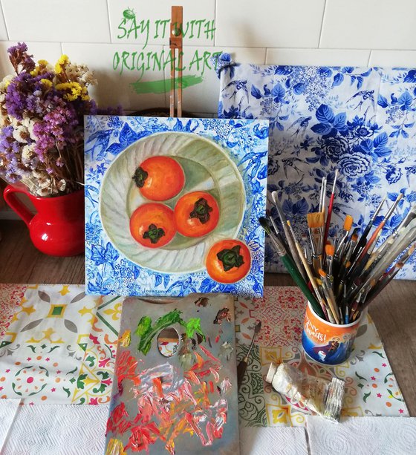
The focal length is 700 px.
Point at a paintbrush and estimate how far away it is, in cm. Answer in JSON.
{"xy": [291, 267], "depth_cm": 88.9}
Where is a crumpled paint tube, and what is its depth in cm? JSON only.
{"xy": [308, 390], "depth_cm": 88.5}
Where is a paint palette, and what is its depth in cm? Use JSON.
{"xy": [174, 377], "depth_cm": 89.4}
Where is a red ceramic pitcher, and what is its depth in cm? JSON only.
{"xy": [52, 221], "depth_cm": 104.2}
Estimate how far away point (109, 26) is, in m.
0.992
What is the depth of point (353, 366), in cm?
93.0
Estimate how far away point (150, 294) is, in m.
1.004
